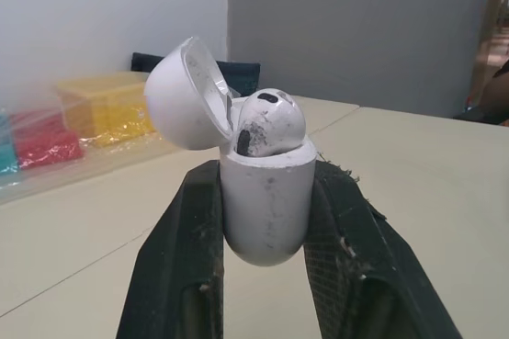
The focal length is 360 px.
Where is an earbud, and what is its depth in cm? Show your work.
Position in the image: (272, 123)
Endpoints: (238, 123), (305, 123)
Size in pixels = 305 - 238 = 67 px
Actual size ≈ 1.4 cm
Depth = focal length · actual size / size in pixels = 360 · 1.4 / 67 = 7.5 cm
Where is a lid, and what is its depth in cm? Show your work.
Position in the image: (186, 89)
Endpoints: (166, 56), (210, 147)
Size in pixels = √((210 - 166)² + (147 - 56)²) = 101 px
Actual size ≈ 2.1 cm
Depth = focal length · actual size / size in pixels = 360 · 2.1 / 101 = 7.5 cm
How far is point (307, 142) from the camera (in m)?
0.075
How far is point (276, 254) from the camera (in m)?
0.077
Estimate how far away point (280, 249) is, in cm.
7.6
